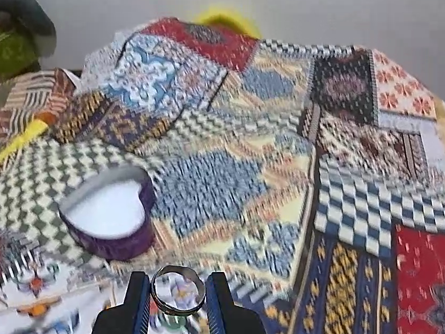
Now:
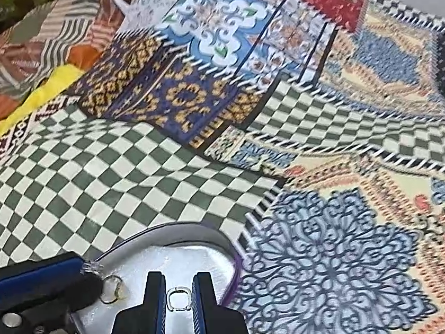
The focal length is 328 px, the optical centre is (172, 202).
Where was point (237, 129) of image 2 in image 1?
[155, 139]
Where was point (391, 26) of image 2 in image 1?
[275, 62]
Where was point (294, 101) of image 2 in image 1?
[194, 120]
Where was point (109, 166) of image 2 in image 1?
[78, 160]
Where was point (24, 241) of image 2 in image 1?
[29, 199]
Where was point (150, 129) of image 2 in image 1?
[100, 142]
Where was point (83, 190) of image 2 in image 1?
[63, 172]
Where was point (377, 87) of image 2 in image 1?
[257, 103]
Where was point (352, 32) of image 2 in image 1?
[240, 71]
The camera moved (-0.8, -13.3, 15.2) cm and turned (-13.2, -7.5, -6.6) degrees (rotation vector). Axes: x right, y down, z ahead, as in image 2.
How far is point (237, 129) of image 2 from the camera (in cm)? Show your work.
In image 1: (155, 139)
Lens distortion: small
Without the rotation = (155, 139) rotated by (13.2, 7.5, 6.6) degrees = (211, 56)
Shift in y = 56 - 129 = -73 px
Pixels from centre = 56 - 202 = -146 px
Depth = (focal length * move down - pixels from centre * move ahead) / shift = (328 * (-13.3) - (-146) * 15.2) / (-73) = (-4362.4 - (-2219.2)) / (-73) = -2143.2 / (-73) = 29.4 cm
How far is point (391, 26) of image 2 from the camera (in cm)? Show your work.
In image 1: (275, 62)
Lens distortion: too large to triangulate
Estimated depth ≈ 40.2 cm
